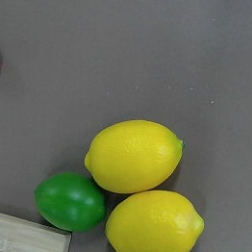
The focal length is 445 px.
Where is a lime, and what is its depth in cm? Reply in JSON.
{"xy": [68, 201], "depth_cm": 40.7}
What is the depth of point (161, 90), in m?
0.447
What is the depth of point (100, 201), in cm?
41.6
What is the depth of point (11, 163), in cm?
46.8
